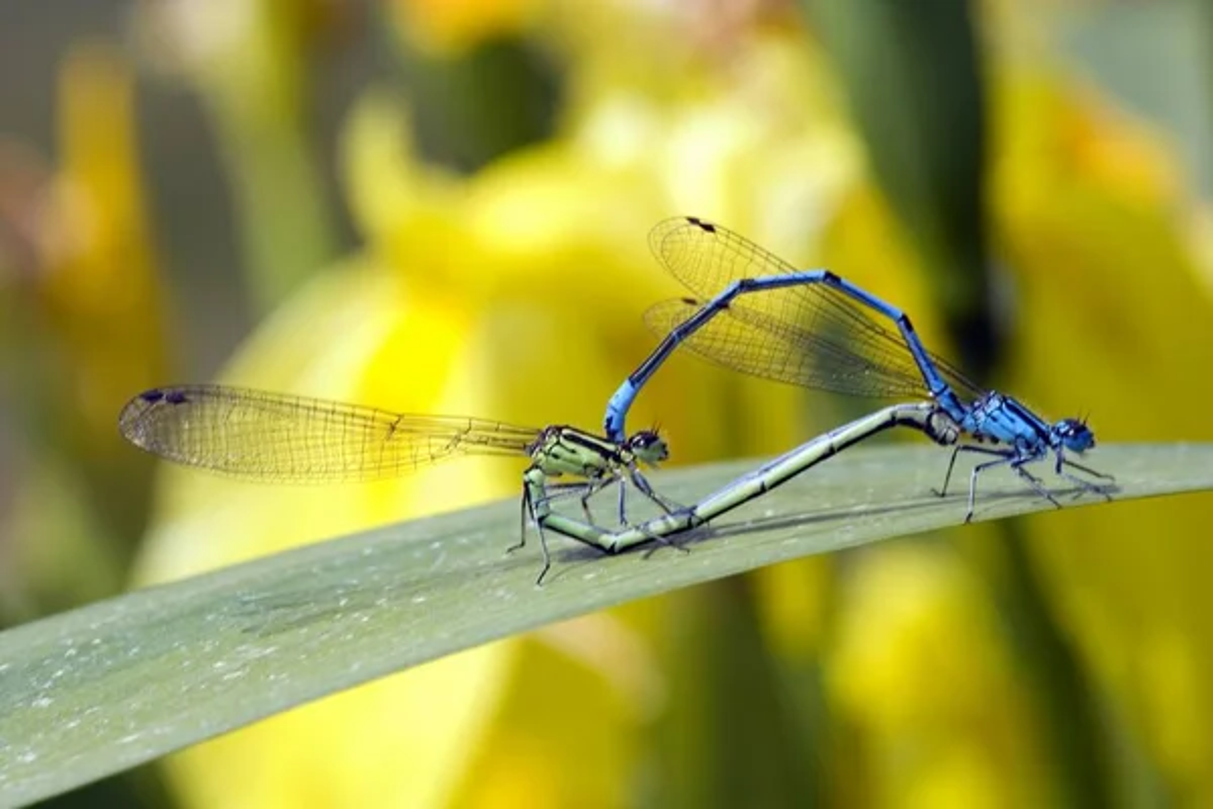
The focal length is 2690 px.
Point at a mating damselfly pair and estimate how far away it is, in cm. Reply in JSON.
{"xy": [718, 330], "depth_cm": 13.3}
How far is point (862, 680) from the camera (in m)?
0.16
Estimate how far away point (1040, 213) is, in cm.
15.8
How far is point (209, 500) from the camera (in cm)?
16.2
